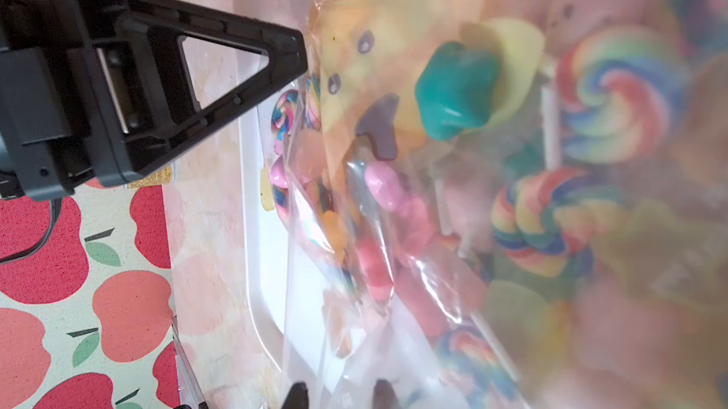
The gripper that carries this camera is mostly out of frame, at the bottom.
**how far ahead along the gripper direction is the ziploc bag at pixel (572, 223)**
Something like 1.3 centimetres.

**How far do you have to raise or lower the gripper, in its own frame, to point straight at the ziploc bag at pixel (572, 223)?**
Shift 4.4 centimetres up.

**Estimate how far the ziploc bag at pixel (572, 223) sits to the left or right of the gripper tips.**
Close to 5.6 centimetres right.

